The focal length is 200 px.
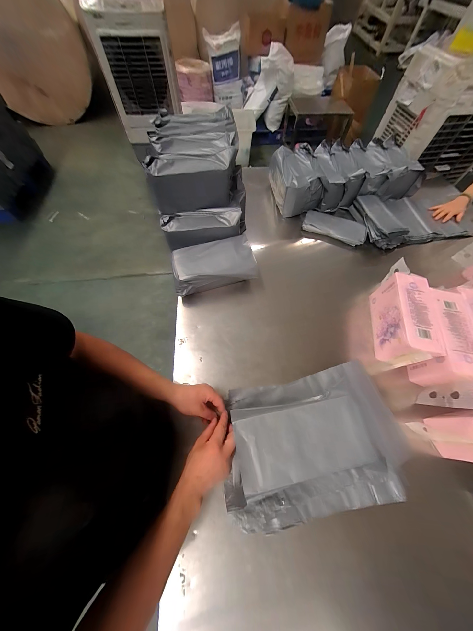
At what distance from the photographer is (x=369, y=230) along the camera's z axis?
2.638 ft

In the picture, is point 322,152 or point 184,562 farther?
point 322,152

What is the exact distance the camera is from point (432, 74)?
1111mm

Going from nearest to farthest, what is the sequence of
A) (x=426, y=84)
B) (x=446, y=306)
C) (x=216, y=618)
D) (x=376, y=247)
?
(x=216, y=618)
(x=446, y=306)
(x=376, y=247)
(x=426, y=84)

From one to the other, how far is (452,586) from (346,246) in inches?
44.32

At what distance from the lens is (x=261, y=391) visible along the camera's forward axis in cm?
52.9

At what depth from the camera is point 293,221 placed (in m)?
0.901

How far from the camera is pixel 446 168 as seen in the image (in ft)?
4.325

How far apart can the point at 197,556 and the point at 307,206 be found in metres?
1.143

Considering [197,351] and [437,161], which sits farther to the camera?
[437,161]

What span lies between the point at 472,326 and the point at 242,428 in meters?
0.647

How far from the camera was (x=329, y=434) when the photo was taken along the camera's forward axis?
41.3 cm

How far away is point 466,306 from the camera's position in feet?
1.799

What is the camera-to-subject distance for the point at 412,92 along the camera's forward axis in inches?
45.80

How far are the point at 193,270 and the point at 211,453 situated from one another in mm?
474

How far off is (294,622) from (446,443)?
1.562 ft

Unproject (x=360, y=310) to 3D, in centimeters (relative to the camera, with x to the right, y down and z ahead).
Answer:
(45.2, -1.8, 72.2)

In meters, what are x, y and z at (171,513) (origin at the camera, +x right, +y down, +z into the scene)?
(-0.107, 0.327, 0.328)

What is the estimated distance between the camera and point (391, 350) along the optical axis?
546 millimetres

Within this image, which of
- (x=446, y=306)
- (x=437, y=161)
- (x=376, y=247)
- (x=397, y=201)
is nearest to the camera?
(x=446, y=306)

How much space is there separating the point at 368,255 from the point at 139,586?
1.073 metres

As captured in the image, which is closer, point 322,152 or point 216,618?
point 216,618

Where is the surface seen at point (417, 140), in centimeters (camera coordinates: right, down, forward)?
(107.6, -103.5, 117.7)
